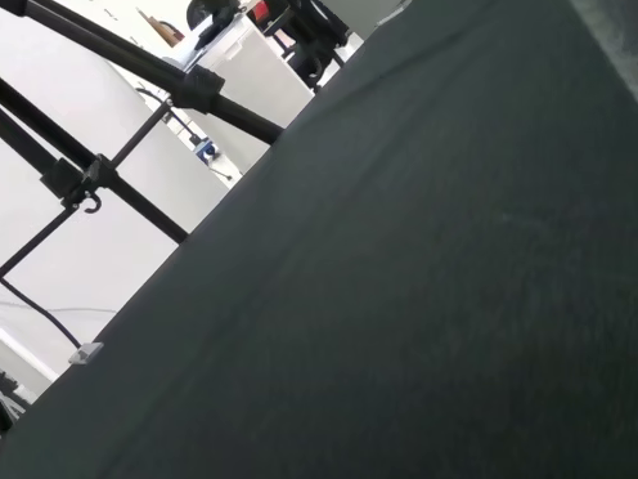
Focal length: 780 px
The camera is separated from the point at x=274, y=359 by three hundred seventeen millimetres.
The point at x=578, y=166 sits two hundred fifty-eight millimetres from the camera.
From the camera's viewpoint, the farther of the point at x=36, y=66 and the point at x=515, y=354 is the point at x=36, y=66.
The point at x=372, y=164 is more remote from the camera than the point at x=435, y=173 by eighty-three millimetres.
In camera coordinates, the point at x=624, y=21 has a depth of one hundred twenty-eight millimetres.
